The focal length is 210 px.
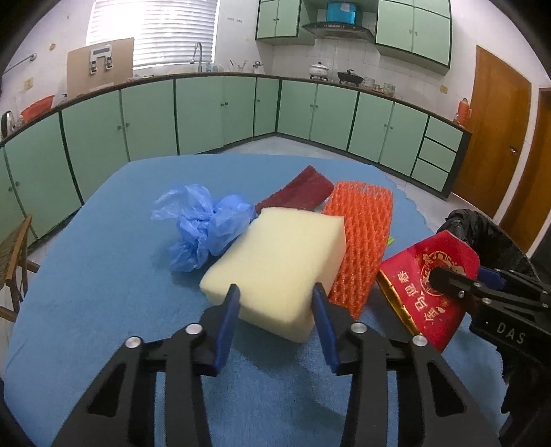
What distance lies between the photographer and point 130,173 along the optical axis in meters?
0.324

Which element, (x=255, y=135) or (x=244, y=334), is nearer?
(x=244, y=334)

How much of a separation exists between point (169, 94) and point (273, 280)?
163.6cm

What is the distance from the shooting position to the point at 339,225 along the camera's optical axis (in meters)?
0.146

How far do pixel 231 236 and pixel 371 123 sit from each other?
2113 millimetres

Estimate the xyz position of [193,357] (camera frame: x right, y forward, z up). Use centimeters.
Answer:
(-2.9, 6.1, -4.4)

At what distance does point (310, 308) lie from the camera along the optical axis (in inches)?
4.41

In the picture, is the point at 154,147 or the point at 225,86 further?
the point at 225,86

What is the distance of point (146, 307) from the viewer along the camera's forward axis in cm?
14.3

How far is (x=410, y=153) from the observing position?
1.613 meters

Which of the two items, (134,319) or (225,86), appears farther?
(225,86)

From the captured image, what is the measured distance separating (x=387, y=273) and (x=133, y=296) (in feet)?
0.706

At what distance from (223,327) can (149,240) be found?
0.171 meters

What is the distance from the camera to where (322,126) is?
2020 mm

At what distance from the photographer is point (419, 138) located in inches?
58.21

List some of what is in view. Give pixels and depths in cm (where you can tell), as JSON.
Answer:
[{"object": "cream foam block", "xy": [279, 261], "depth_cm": 13.3}, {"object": "dark red cloth", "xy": [300, 193], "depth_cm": 22.1}, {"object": "crumpled blue plastic bag", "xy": [203, 224], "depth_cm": 15.9}, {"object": "blue tablecloth", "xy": [103, 292], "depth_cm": 14.3}, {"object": "orange foam net", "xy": [358, 241]}]

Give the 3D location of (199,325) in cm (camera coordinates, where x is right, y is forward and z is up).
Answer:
(-3.1, 7.5, -3.7)

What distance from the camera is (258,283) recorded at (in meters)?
0.124
